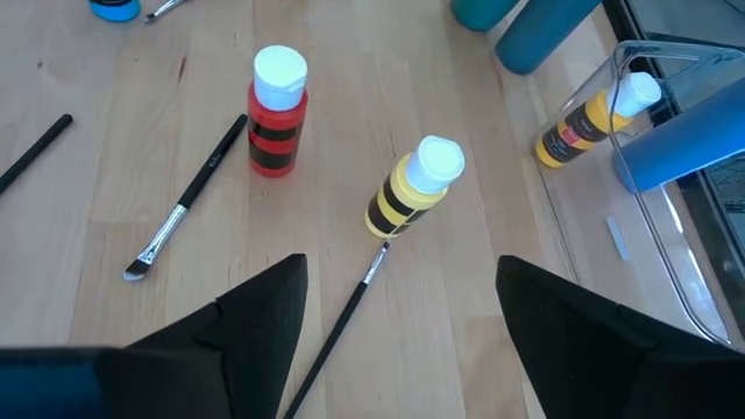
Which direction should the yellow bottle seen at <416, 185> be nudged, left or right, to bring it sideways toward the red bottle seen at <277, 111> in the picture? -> Left
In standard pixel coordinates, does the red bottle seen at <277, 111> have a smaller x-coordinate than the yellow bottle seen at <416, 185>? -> Yes
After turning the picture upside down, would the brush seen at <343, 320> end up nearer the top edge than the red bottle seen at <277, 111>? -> Yes
